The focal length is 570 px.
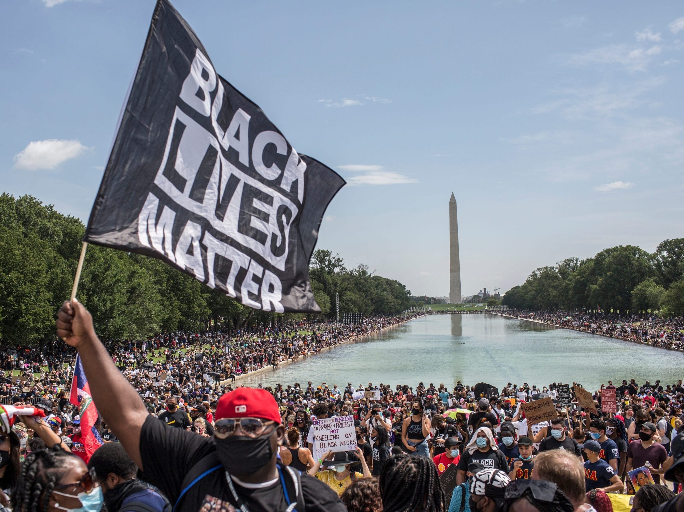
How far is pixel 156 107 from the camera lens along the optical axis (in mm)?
4098

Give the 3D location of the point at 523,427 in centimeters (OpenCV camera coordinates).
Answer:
(335, 317, 1047)

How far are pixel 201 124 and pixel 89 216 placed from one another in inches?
49.9

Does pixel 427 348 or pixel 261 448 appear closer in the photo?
pixel 261 448

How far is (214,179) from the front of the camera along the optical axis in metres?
4.43

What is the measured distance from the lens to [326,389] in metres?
24.3

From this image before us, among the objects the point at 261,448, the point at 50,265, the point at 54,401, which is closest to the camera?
the point at 261,448

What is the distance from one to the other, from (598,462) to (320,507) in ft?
17.7

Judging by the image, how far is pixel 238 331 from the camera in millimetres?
71562

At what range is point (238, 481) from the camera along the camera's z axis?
2498mm

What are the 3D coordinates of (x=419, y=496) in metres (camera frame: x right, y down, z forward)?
(0.43, 1.33, 3.13)

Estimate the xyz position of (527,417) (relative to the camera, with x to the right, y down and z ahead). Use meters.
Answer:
(3.36, 2.94, 10.25)

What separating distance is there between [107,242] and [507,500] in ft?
9.04

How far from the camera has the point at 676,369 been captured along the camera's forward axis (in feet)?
128

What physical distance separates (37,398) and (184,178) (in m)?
19.8

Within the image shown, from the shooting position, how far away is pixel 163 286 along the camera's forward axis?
60.8 metres

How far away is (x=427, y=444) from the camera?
30.9 feet

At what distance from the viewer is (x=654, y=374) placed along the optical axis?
121 feet

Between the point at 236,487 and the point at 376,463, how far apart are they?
7.06 m

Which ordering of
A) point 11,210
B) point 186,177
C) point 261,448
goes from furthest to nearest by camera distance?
point 11,210 → point 186,177 → point 261,448

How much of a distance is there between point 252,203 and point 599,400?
61.2ft

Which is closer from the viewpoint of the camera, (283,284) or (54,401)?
(283,284)

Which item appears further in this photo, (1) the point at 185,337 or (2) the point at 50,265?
(1) the point at 185,337
